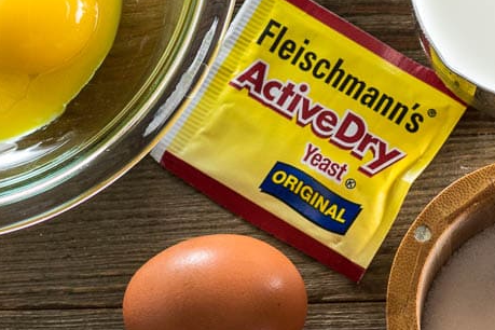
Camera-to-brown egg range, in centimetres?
55.3 centimeters.
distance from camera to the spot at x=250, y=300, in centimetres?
55.5 centimeters.
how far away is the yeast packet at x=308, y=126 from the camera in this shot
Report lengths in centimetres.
59.9 centimeters.
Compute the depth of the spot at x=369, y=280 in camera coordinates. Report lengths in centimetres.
59.1 centimeters.
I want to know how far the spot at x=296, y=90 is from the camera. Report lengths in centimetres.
60.2 centimeters.
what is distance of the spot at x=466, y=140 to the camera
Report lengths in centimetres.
59.8 centimeters.
